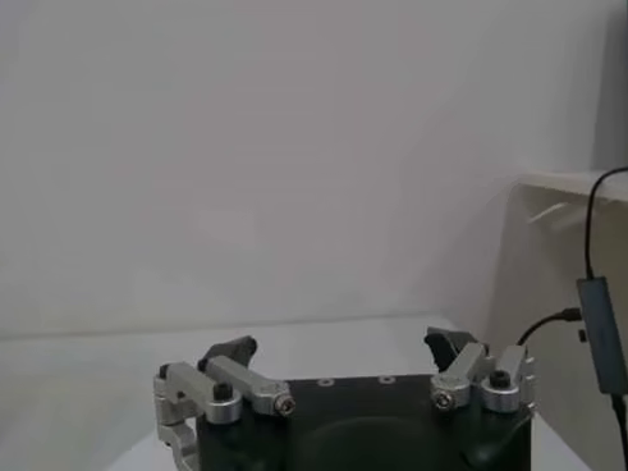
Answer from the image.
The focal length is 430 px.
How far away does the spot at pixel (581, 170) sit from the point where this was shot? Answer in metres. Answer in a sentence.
The estimated depth of the spot at pixel (581, 170) from the camera is 0.634 m.

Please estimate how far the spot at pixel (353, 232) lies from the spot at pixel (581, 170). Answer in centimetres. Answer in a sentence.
The actual distance between the spot at pixel (353, 232) and the spot at pixel (581, 170) is close to 36.1 cm.

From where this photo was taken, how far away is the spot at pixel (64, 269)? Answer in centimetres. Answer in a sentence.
The spot at pixel (64, 269) has a depth from the camera of 58.7 cm.

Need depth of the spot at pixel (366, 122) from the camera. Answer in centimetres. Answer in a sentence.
The spot at pixel (366, 122) sits 58.2 cm from the camera.

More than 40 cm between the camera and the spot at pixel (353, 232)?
Yes.

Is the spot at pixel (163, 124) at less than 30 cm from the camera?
No.

